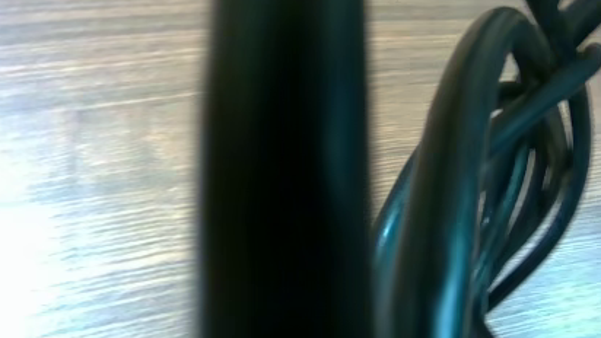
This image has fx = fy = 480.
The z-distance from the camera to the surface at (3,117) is 27.2 centimetres.
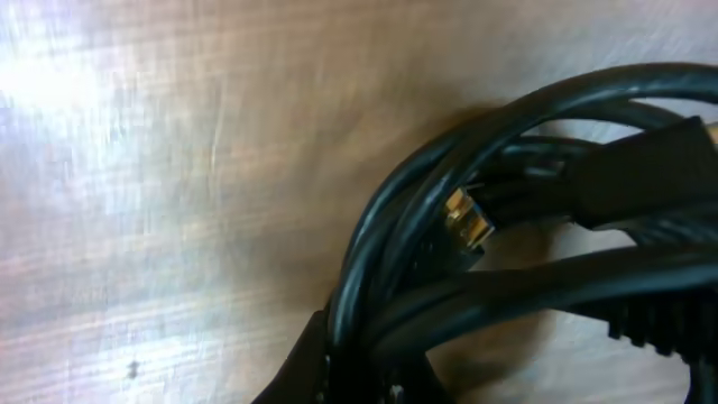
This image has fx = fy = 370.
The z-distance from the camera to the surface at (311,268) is 10.0 centimetres.
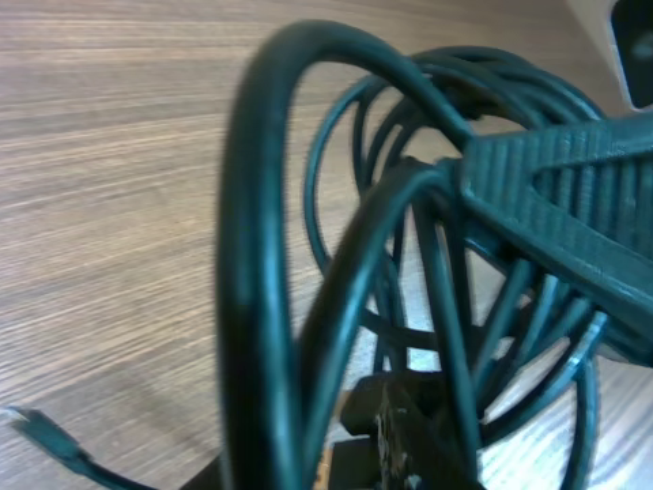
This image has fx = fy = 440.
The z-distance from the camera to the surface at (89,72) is 31.1 centimetres.
